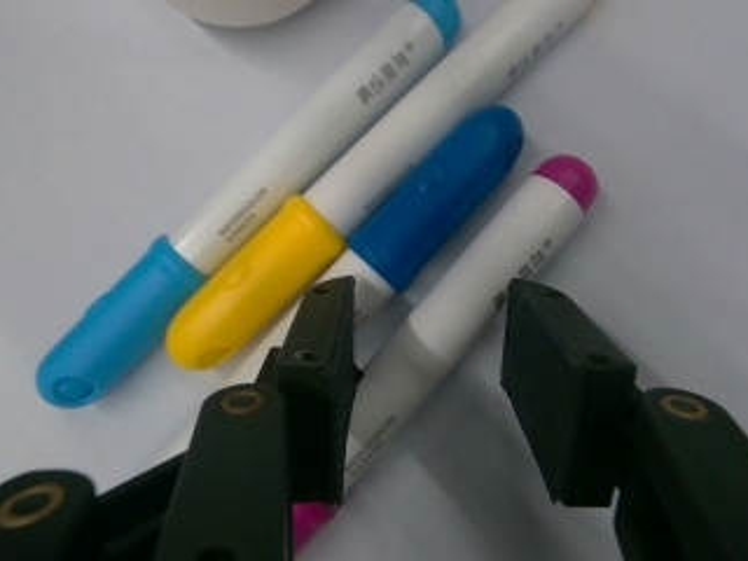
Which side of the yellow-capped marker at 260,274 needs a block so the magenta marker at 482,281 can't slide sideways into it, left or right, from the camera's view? right
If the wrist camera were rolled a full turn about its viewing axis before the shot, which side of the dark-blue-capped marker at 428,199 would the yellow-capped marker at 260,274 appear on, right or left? left
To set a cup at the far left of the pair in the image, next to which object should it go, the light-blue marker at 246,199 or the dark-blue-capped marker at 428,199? the light-blue marker
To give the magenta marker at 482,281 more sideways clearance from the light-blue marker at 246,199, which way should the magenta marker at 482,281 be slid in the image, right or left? right
